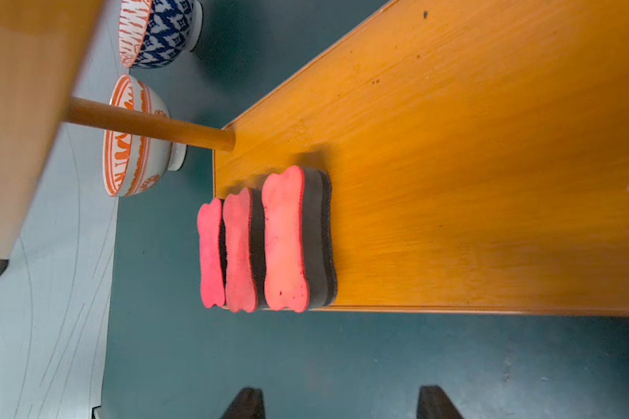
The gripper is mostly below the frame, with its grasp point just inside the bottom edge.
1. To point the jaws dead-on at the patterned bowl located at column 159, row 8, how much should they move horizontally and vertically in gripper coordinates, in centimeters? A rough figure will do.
15 cm to the left, 10 cm up.
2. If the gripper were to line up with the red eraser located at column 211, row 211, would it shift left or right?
Left.
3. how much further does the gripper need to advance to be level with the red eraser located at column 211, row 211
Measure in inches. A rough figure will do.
~6 in.
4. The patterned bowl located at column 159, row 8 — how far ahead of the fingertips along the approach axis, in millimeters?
~286 mm.
